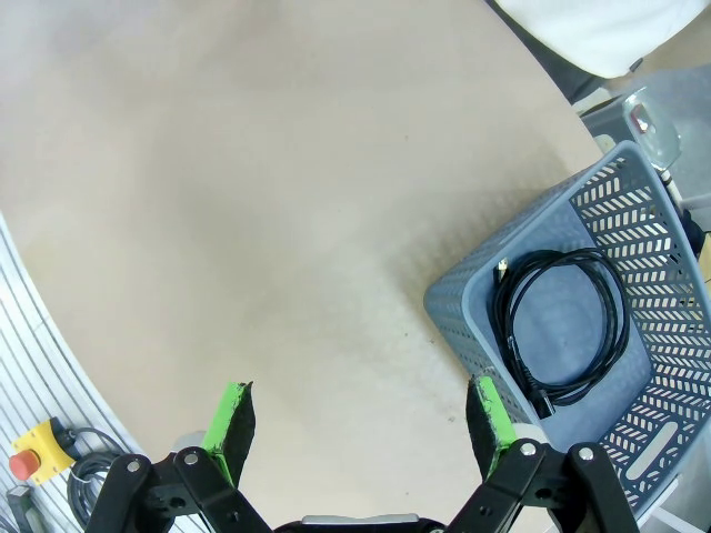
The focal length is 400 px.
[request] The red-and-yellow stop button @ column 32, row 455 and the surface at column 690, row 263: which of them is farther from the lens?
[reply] red-and-yellow stop button @ column 32, row 455
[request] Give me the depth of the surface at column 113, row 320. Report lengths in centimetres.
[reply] 33.1
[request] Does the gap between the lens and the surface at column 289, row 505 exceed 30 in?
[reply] No.
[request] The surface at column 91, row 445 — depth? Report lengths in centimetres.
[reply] 44.8
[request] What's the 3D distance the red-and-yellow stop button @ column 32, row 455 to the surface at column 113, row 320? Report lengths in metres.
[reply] 0.292
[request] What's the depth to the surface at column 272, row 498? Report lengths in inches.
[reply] 13.6
